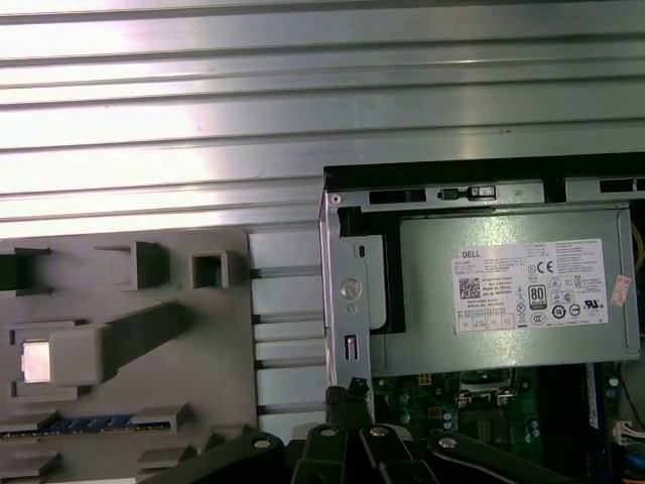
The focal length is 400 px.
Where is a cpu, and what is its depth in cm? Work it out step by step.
Pixel: (36, 361)
Edge pixels: (34, 340), (36, 382)
Apparent span = sqrt((36 - 34)^2 + (382 - 340)^2) = 42 px
Real span: about 3.5 cm
Distance from the camera = focal length * real span / apparent span = 400 * 3.5 / 42 = 33.3 cm
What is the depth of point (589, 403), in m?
0.321
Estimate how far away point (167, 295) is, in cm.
34.6
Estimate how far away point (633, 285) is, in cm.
19.9
